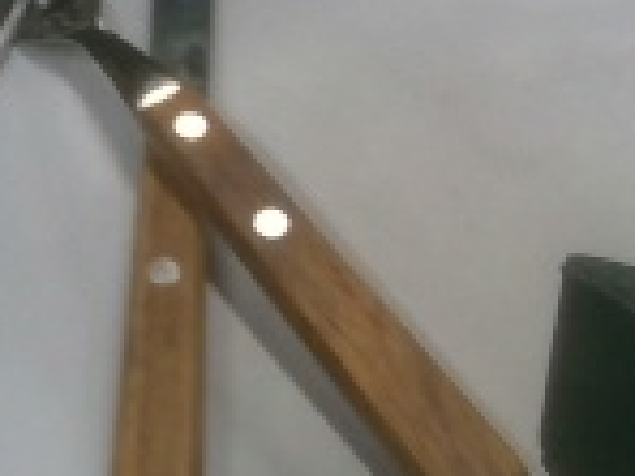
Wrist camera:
Operator: Please verify whether the lens is less than 100 millimeters from the knife near (169, 358).
Robot: No
Operator: Estimate the distance from the camera to the spot at pixel (109, 10). (Unit: mm)
Robot: 231 millimeters
Operator: Checking: how far is the knife near (169, 358) from the spot at pixel (504, 302)? (Unit: mm)
Robot: 64 millimeters
Operator: Say the depth of the spot at pixel (79, 358). (Unit: mm)
Robot: 177 millimeters
Operator: How far is it from the spot at pixel (109, 10) over to the spot at pixel (148, 83)? (Unit: mm)
Robot: 49 millimeters
Operator: Can you see whether the spot at pixel (2, 396) or the spot at pixel (465, 40) is farther from the camera?
Robot: The spot at pixel (465, 40)
